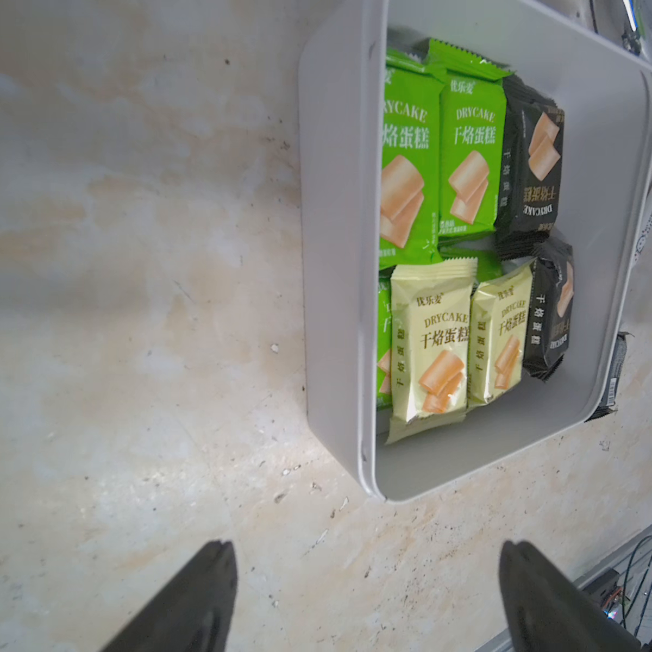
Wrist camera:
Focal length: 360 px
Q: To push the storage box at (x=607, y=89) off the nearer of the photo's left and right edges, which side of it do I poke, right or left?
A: Left
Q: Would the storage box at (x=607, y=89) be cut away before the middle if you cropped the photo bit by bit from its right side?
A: Yes
